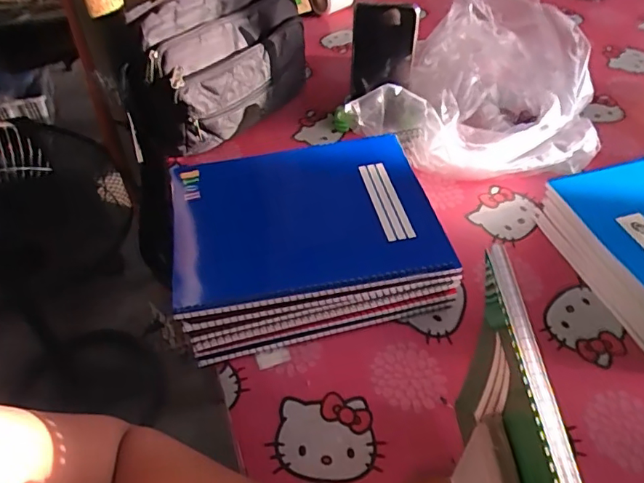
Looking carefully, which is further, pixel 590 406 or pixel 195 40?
pixel 195 40

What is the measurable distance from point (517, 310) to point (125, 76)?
58.2 centimetres

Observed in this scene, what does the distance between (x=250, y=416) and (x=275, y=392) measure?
3.0cm

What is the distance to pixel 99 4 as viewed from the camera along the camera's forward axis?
0.614m

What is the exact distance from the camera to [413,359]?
468mm

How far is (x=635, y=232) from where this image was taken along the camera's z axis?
0.485 m

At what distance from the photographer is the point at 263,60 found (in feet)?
2.167

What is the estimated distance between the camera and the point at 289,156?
56.9 centimetres

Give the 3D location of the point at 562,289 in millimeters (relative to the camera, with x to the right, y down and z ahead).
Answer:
(237, 48, 515)

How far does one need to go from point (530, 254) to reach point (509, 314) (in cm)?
32.7

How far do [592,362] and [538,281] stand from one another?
93 millimetres

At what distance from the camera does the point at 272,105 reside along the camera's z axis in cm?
73.4

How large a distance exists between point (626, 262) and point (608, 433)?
15.3cm

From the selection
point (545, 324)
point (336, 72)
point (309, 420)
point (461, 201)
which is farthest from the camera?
point (336, 72)

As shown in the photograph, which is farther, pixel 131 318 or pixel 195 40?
pixel 131 318

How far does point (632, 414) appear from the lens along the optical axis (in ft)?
1.402

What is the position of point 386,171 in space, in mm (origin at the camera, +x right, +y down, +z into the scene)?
(70, -76, 563)

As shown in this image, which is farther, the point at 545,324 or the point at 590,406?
the point at 545,324

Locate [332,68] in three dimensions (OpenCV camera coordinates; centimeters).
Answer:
(1.7, -28.2, 84.4)

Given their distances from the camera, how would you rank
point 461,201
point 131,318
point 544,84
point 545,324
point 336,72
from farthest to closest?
1. point 131,318
2. point 336,72
3. point 544,84
4. point 461,201
5. point 545,324

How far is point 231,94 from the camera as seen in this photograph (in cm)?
64.9

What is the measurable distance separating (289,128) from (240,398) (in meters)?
0.407

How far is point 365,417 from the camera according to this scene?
1.422 feet
